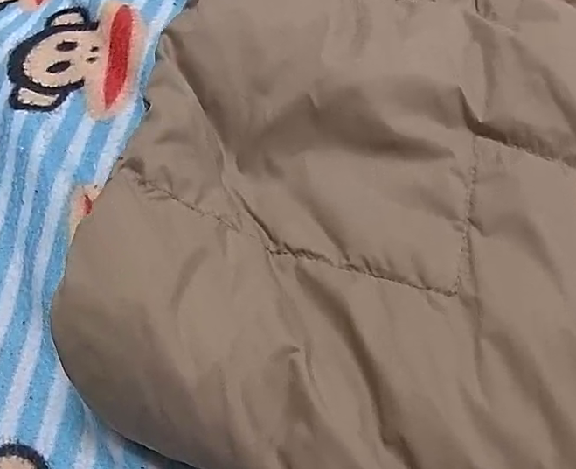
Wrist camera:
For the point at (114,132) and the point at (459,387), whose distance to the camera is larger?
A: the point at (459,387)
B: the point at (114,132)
B
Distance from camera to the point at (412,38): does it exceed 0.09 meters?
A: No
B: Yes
B
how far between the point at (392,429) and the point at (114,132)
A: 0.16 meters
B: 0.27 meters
A
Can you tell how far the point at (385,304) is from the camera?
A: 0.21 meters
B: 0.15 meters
B
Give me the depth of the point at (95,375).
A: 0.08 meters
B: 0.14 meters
B
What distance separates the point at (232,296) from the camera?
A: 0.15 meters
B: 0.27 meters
A
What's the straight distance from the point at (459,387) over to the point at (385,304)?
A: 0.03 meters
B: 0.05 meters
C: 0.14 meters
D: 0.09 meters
A
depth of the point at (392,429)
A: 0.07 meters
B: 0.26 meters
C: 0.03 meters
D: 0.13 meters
D
